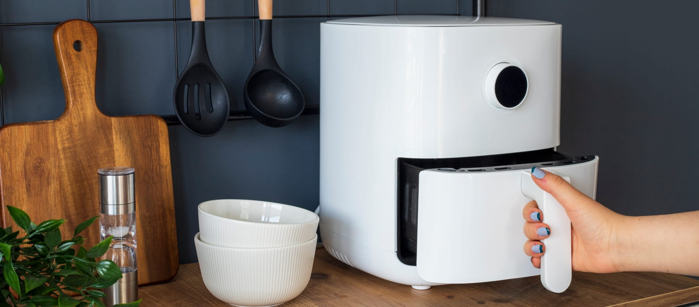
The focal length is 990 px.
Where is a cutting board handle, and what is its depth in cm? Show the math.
Pixel: (77, 66)
Opposite edges: (72, 19), (83, 118)
Size in pixels = sqrt((83 - 72)**2 + (118 - 19)**2) = 100 px
Physical size ~ 11.3 cm
Depth = focal length * physical size / size in pixels = 990 * 11.3 / 100 = 111.9 cm
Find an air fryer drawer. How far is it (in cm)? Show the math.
Pixel: (472, 169)
Opposite edges: (396, 204), (595, 156)
Size in pixels = sqrt((595 - 396)**2 + (204 - 156)**2) = 205 px
Physical size ~ 23.4 cm
Depth = focal length * physical size / size in pixels = 990 * 23.4 / 205 = 113.0 cm
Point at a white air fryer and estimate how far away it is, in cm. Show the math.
Pixel: (442, 148)
Opposite edges: (404, 17), (479, 282)
Size in pixels = sqrt((479 - 404)**2 + (282 - 17)**2) = 275 px
Physical size ~ 30.8 cm
Depth = focal length * physical size / size in pixels = 990 * 30.8 / 275 = 110.9 cm
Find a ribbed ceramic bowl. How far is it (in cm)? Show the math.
Pixel: (254, 223)
Opposite edges: (200, 221), (317, 226)
Size in pixels = sqrt((317 - 200)**2 + (226 - 221)**2) = 117 px
Physical size ~ 13.1 cm
Depth = focal length * physical size / size in pixels = 990 * 13.1 / 117 = 110.8 cm
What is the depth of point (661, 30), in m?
1.328
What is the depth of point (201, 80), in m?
1.216
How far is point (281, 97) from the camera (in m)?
1.262
